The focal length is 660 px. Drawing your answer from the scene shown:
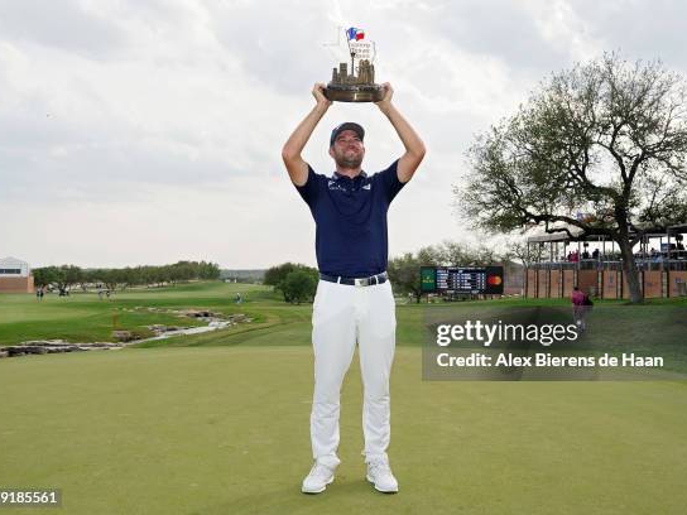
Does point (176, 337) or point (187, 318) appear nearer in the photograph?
point (176, 337)

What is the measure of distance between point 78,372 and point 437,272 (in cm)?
2085

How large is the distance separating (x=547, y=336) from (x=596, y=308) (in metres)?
19.5

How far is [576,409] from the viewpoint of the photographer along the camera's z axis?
793cm

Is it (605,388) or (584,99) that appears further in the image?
(584,99)

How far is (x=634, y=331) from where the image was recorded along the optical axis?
31.0m

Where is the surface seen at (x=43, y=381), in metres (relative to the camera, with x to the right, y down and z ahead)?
(-4.84, 2.01, 10.73)

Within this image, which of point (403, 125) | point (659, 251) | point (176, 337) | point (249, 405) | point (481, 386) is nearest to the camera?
point (403, 125)

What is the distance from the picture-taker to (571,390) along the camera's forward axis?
962cm

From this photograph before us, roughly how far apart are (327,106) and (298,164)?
1.88ft

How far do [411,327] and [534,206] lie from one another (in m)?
12.9

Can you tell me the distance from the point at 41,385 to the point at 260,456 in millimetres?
6001

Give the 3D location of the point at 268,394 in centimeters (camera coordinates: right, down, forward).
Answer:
(-102, 186, 899)

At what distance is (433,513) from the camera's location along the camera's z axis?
426 centimetres

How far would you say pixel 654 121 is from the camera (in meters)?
41.0

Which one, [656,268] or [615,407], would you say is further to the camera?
[656,268]

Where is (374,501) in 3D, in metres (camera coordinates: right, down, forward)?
(0.21, 1.69, 4.58)

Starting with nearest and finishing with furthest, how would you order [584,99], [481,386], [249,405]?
1. [249,405]
2. [481,386]
3. [584,99]

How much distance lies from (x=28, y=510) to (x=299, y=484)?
1.86 m

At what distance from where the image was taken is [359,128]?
18.7 feet

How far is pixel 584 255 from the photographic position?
59.3 meters

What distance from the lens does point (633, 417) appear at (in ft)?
24.5

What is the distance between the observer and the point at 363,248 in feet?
17.7
